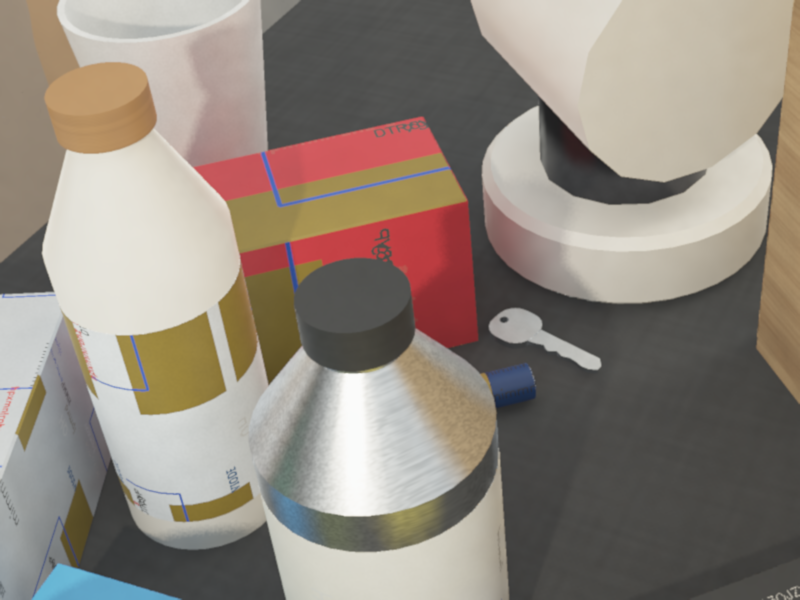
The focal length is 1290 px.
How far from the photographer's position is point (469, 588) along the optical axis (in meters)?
0.362

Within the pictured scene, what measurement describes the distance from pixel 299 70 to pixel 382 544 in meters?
0.431

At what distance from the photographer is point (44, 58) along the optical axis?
1066 millimetres

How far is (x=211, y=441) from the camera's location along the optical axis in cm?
42.9

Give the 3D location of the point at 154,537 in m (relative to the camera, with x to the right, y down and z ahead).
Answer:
(-0.088, 0.086, 0.463)

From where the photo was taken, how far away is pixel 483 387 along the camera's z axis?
1.169 ft

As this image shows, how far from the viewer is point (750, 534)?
0.441m

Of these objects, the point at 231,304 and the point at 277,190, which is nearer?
the point at 231,304

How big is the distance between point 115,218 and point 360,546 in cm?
12.2

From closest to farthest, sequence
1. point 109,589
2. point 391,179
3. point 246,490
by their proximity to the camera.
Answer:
point 109,589 < point 246,490 < point 391,179

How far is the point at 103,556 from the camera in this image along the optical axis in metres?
0.461

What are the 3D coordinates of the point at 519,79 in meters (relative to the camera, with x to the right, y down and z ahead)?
(0.064, -0.118, 0.689)

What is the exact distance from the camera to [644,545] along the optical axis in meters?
0.442

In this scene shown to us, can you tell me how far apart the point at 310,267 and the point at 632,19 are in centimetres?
14.8

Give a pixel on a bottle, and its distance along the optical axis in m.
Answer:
[155, 311], 0.390 m

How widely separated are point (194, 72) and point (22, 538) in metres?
0.219

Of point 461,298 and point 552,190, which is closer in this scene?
point 461,298

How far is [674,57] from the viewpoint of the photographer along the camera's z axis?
473 mm
